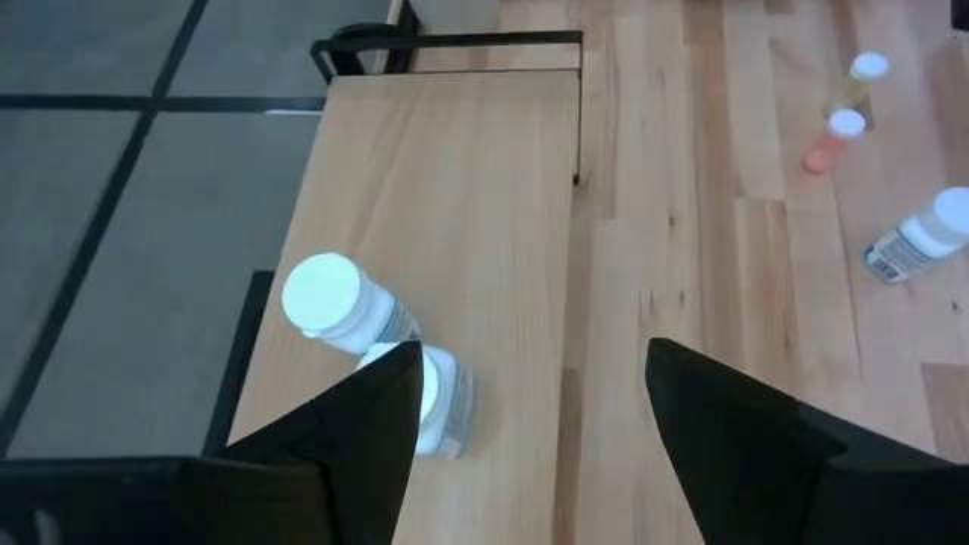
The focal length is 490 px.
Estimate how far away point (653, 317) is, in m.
0.44
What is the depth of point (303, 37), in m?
1.80
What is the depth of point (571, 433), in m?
0.41
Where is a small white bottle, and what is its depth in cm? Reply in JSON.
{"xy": [448, 379], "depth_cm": 22.3}
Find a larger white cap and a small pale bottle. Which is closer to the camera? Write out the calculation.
Larger white cap: pixel (321, 289), depth: about 22.5 cm
Small pale bottle: pixel (869, 67), depth: about 42.9 cm
Compare the depths: 22.5 < 42.9
Closer to the camera: larger white cap
